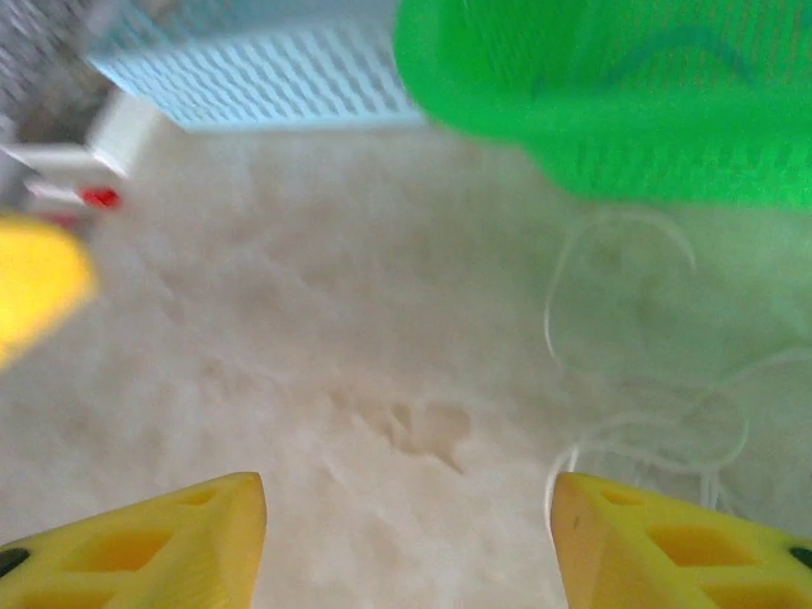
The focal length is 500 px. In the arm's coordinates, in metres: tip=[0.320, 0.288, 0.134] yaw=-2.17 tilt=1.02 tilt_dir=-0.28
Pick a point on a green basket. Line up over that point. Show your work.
Green basket: pixel (678, 100)
Going straight down, the gripper lands at: (549, 534)
Error right in the image ≈ 0.067 m
Error up in the image ≈ 0.088 m
Image right, in the arm's axes = (cos(yaw), sin(yaw)) = (cos(-2.17), sin(-2.17)) = (-0.564, -0.826)
Image up, in the arm's axes = (-sin(yaw), cos(yaw)) = (0.826, -0.564)
Move = error right × image right + error up × image up = 0.067 × (-0.564, -0.826) + 0.088 × (0.826, -0.564) = (0.035, -0.105) m
Target = tip + move = (0.320, 0.288) + (0.035, -0.105) = (0.355, 0.183) m
Distance to move = √(0.035² + (-0.105)²) = 0.111 m
Lined up before the move (within 0.02 m)? 0.111 ≥ 0.02, so no
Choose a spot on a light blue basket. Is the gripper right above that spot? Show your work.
Light blue basket: pixel (221, 64)
Going straight down, the gripper lands at: (549, 534)
Error right in the image ≈ -0.137 m
Error up in the image ≈ 0.253 m
Image right, in the arm's axes = (cos(yaw), sin(yaw)) = (cos(-2.17), sin(-2.17)) = (-0.564, -0.826)
Image up, in the arm's axes = (-sin(yaw), cos(yaw)) = (0.826, -0.564)
Move = error right × image right + error up × image up = -0.137 × (-0.564, -0.826) + 0.253 × (0.826, -0.564) = (0.286, -0.030) m
Target = tip + move = (0.320, 0.288) + (0.286, -0.030) = (0.606, 0.258) m
Distance to move = √(0.286² + (-0.030)²) = 0.288 m
Lined up (within 0.02 m)? 0.288 ≥ 0.02, so no
